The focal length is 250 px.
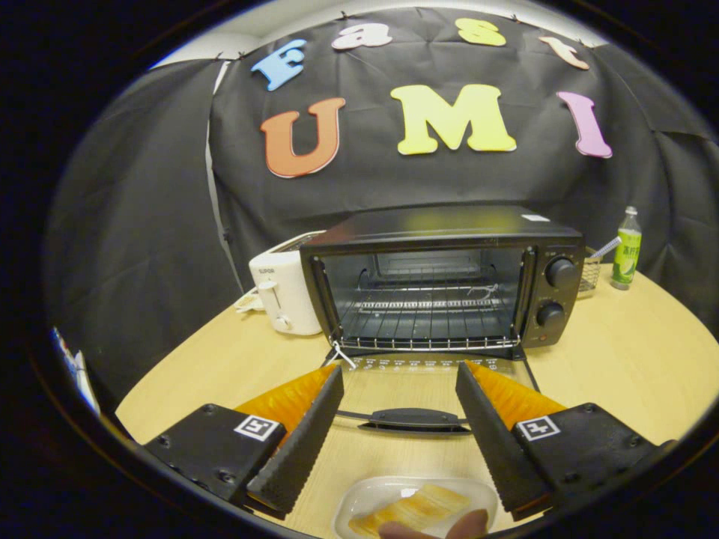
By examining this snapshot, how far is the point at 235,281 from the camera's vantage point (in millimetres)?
912

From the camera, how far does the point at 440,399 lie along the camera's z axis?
226 mm

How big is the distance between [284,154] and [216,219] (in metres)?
0.392

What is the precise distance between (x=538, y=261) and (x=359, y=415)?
26.8 centimetres

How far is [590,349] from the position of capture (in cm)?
20.5

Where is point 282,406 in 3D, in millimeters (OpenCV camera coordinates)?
(-39, 70, 92)

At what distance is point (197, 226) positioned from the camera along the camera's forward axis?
2.496 feet

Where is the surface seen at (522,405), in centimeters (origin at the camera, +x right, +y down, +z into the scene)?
(6.8, 6.9, 7.4)

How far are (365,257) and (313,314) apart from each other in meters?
0.145

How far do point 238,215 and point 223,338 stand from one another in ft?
1.880

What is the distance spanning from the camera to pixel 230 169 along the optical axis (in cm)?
76.5

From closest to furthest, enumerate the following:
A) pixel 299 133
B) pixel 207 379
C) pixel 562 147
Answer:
pixel 207 379, pixel 562 147, pixel 299 133

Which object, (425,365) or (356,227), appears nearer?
(425,365)

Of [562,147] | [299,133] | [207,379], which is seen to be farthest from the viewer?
[299,133]

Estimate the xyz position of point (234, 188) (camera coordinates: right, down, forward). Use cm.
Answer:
(-47.8, -34.4, 78.5)

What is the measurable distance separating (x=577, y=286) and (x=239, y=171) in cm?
99.9

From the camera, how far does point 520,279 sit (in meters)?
0.223

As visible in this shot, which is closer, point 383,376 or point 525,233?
point 525,233

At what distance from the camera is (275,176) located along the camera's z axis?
73.4cm

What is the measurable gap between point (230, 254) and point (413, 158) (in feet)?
2.557

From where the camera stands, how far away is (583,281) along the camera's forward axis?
30.8 cm

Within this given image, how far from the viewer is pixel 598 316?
0.253 meters

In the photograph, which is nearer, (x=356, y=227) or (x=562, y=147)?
(x=356, y=227)
